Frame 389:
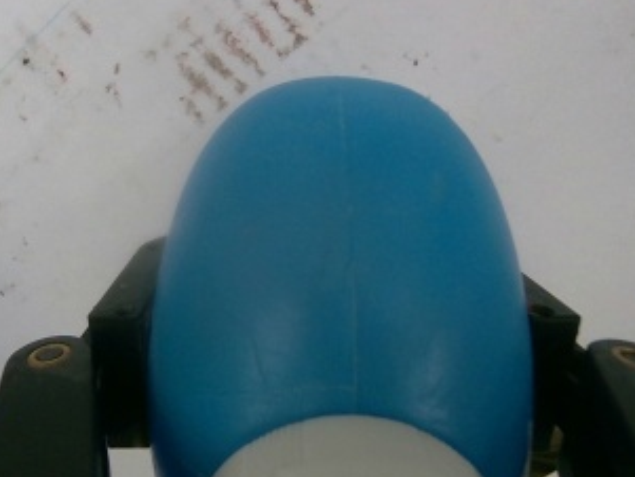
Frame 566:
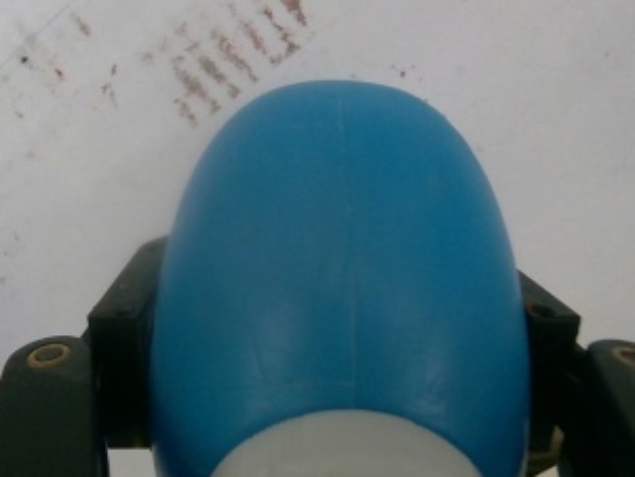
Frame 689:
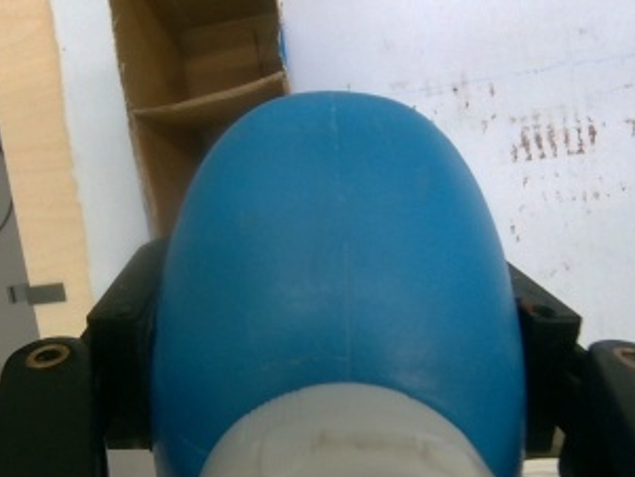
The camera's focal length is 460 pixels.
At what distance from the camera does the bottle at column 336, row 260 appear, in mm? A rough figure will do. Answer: around 70 mm
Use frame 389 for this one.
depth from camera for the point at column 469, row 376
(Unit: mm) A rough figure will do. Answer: around 67 mm
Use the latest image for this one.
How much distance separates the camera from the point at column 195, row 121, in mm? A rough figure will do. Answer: around 325 mm
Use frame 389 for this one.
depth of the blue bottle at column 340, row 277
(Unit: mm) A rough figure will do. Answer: around 70 mm
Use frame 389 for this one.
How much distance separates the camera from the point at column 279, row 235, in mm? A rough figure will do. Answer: around 73 mm
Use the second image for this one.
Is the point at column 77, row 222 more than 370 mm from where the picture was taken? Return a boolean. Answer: false
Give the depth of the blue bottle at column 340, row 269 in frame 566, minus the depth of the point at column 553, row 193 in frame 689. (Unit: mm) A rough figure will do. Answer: -360 mm
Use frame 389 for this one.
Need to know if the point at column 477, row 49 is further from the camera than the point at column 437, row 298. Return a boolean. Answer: true
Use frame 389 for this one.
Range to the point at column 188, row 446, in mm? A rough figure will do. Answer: around 63 mm
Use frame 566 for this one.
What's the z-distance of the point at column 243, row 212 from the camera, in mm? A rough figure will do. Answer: around 74 mm
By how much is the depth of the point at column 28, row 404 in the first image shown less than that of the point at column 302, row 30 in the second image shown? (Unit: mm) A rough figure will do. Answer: 132 mm
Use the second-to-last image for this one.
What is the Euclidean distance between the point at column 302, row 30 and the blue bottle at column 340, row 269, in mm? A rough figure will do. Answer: around 153 mm
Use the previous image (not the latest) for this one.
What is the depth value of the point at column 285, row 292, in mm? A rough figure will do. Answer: around 67 mm
